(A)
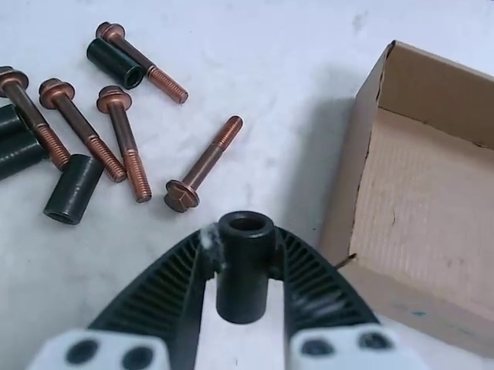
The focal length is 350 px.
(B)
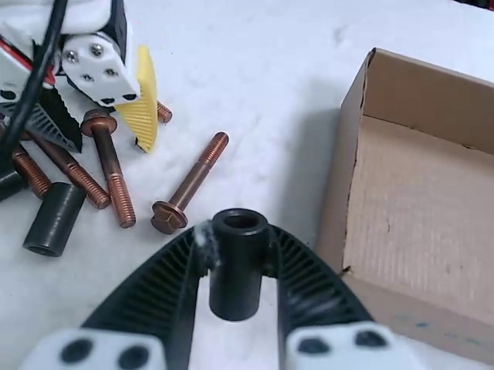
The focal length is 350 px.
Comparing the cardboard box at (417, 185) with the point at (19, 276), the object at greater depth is the cardboard box at (417, 185).
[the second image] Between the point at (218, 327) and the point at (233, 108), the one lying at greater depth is the point at (233, 108).
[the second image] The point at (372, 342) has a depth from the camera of 0.076 m.
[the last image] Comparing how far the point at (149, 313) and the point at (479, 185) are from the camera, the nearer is the point at (149, 313).
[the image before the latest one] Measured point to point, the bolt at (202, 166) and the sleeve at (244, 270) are 0.096 m apart.
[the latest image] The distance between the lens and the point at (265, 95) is 0.266 m.
